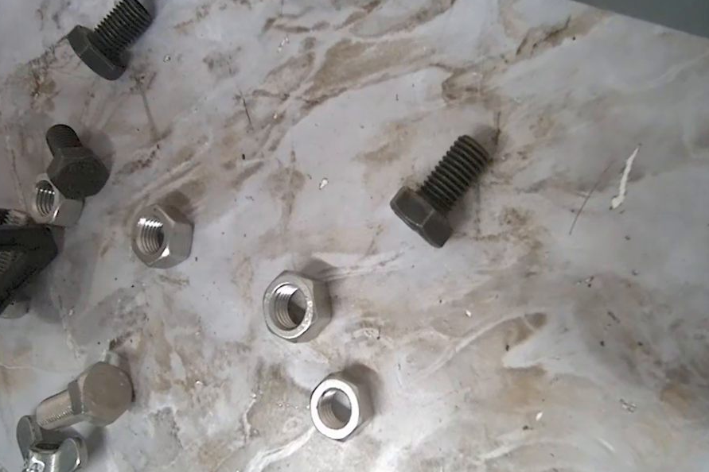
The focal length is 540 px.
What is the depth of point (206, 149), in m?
0.24
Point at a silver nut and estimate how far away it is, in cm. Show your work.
Position in the image: (297, 301)
Opposite edges: (263, 297), (329, 319)
Size in pixels = √((329 - 263)² + (319 - 297)²) = 70 px
Physical size ≈ 2.8 cm
Depth = focal length × physical size / size in pixels = 540 × 2.8 / 70 = 21.6 cm
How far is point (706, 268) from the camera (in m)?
0.16
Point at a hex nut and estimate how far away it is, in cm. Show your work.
Position in the image: (340, 397)
Opposite edges: (316, 428), (361, 383)
Size in pixels = √((361 - 316)² + (428 - 383)²) = 64 px
Physical size ≈ 2.4 cm
Depth = focal length × physical size / size in pixels = 540 × 2.4 / 64 = 20.2 cm
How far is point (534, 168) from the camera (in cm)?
18.0
